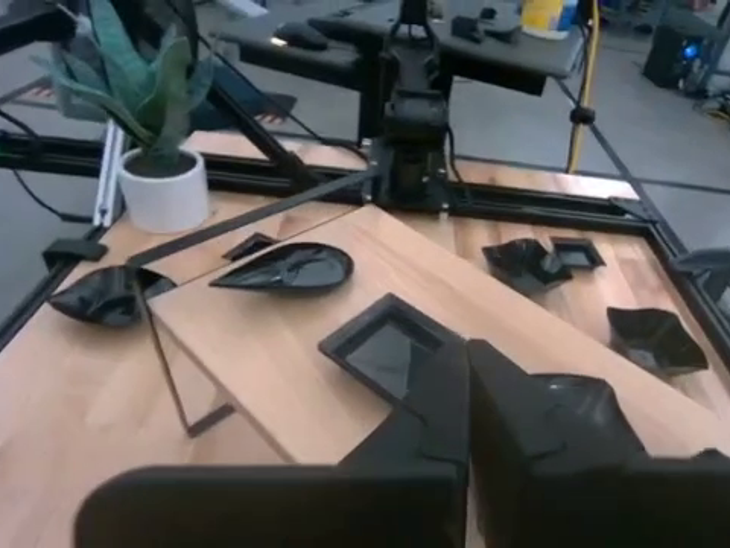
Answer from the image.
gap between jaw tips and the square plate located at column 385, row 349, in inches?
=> 6.7 inches away.
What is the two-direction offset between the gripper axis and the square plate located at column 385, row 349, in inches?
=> You'd move 1.1 inches to the left and 3.1 inches down.
